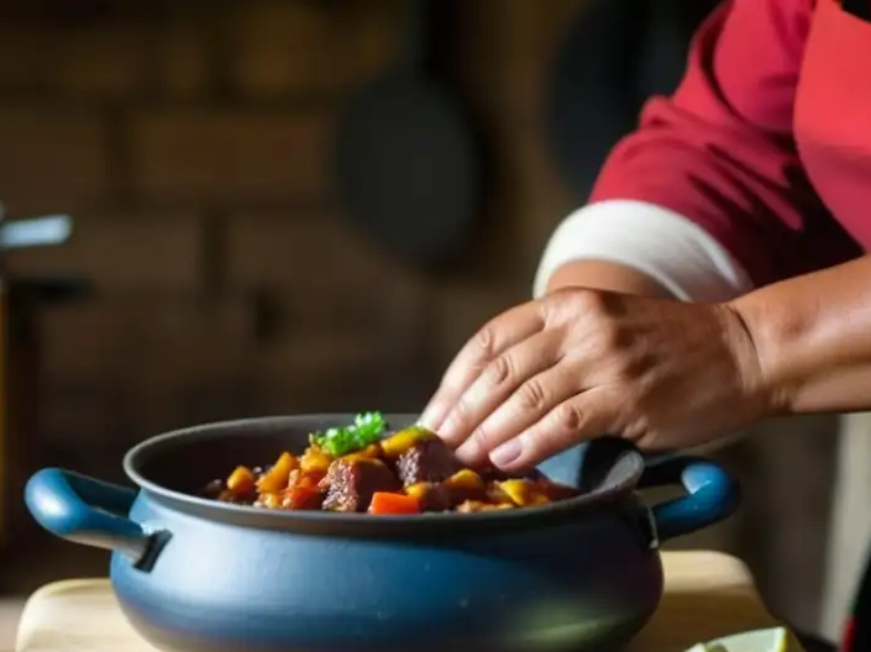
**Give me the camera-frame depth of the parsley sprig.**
1.60 meters

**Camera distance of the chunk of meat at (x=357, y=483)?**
1.56 meters

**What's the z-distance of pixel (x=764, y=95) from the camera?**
1.91 meters

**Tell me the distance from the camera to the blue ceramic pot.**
1.50 meters

